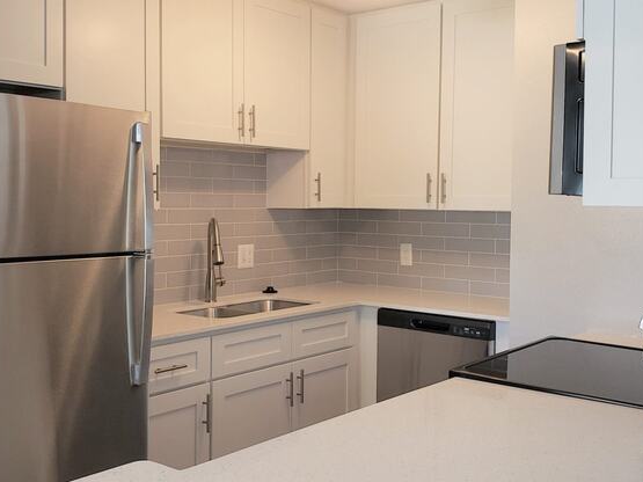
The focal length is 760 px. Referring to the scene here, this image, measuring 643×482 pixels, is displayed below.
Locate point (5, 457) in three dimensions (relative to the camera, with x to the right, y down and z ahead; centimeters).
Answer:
(-90, 62, 216)

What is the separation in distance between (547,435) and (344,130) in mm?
2779

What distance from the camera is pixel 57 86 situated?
2.67 metres

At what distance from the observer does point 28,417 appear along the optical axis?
7.27ft

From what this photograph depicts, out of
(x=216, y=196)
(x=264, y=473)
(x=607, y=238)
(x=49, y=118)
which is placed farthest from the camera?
(x=216, y=196)

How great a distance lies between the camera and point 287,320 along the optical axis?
3381 mm

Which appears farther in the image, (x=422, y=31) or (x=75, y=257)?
(x=422, y=31)

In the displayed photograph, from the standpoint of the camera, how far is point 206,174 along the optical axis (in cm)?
374

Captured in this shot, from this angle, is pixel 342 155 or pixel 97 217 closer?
pixel 97 217

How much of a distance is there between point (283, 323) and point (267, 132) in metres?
0.92

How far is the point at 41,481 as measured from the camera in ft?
7.39

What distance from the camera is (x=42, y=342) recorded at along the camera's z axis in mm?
2239

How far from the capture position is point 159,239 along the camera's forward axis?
3515 millimetres

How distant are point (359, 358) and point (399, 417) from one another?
221 centimetres

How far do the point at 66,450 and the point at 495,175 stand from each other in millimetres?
2249

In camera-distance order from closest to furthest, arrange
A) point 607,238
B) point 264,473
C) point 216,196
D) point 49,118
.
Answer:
1. point 264,473
2. point 49,118
3. point 607,238
4. point 216,196

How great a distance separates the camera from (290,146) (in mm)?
3750

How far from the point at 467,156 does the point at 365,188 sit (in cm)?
62

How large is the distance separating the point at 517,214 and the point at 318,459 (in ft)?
6.74

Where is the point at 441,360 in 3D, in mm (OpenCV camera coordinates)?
(559, 556, 3540)

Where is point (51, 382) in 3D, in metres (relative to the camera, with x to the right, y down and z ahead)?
(-0.81, 0.42, 2.27)

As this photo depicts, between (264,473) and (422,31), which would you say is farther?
(422,31)

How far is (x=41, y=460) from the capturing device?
2.25 metres
